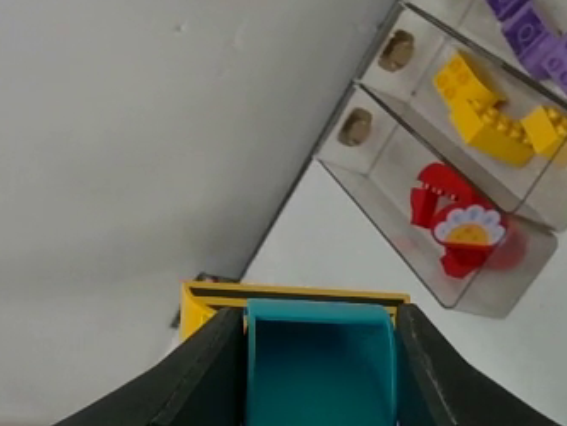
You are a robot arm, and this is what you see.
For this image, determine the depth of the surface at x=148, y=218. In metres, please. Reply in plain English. Seen from the camera, the surface at x=148, y=218 lies at a depth of 0.796 m.
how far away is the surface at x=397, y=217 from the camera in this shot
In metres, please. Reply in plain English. The distance from the camera to the surface at x=397, y=217 is 0.594 m.
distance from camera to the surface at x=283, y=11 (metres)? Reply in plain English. Looking through the camera, the surface at x=283, y=11 is about 0.725 m away.
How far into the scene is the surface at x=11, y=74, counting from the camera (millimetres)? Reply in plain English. The depth of the surface at x=11, y=74 is 650 mm.
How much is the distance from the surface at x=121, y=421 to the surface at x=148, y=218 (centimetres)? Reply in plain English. Taking depth into account, the surface at x=121, y=421 and the surface at x=148, y=218 are 72.2 cm apart.
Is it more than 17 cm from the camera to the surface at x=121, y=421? Nope.
